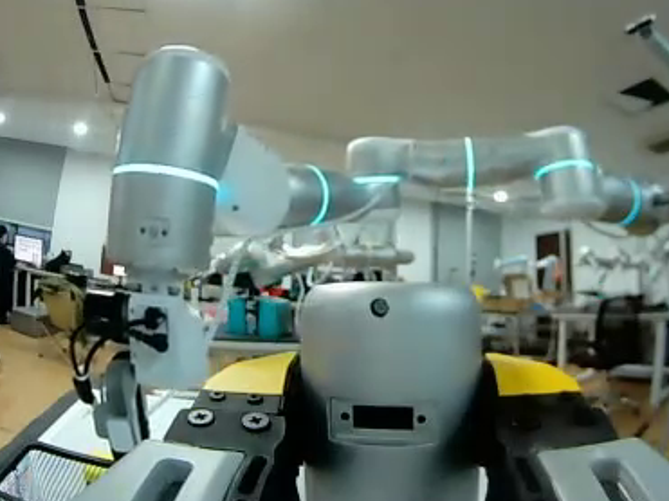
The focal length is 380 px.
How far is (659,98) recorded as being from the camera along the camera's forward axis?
2268 millimetres

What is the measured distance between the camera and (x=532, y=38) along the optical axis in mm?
2030

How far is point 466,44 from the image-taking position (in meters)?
2.240

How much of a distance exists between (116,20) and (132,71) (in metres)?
0.732

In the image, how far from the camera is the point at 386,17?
208.4 centimetres

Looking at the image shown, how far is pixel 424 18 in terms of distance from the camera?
204.7cm

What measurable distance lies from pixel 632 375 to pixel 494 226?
3.049 metres

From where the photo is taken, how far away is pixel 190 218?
0.285m

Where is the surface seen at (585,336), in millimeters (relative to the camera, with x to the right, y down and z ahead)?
(2288, 900, 2977)

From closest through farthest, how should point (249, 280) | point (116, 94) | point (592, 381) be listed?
point (249, 280) → point (592, 381) → point (116, 94)

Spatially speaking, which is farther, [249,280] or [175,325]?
[249,280]

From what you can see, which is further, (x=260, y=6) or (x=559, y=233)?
(x=559, y=233)

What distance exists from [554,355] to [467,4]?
12.392ft

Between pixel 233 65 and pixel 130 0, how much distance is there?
1.078m

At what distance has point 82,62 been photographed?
8.438 feet

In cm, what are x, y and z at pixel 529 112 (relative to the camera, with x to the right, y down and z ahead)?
(180.8, -127.0, 306.9)

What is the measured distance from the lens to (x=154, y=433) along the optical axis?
0.447 metres

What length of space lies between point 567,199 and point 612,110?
3.197m

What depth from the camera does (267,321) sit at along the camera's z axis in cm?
161.1

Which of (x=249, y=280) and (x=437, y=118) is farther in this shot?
(x=437, y=118)

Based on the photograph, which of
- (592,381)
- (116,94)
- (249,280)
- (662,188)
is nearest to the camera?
(662,188)

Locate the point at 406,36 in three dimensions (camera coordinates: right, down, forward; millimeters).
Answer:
(456, -1446, 2268)

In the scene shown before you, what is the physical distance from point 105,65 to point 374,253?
2.867 metres
